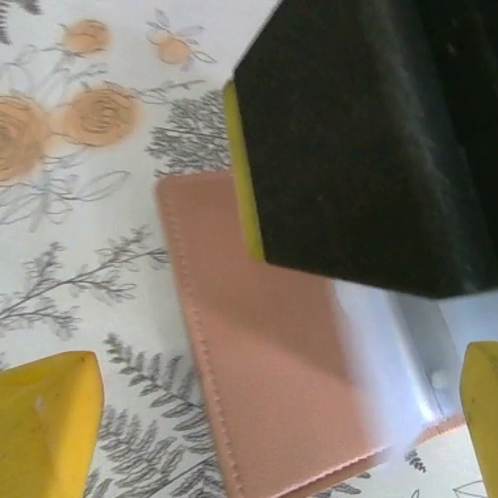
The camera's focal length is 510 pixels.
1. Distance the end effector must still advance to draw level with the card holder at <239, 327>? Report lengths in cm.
Moving straight along its axis, the tool tip reaches the level of the card holder at <239, 327> after 5.7 cm.
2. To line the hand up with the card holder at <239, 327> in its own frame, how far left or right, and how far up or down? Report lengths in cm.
In the gripper's own frame, pointing the fingers straight at the card holder at <239, 327> calls for a shift of 1.2 cm left and 4.0 cm down.
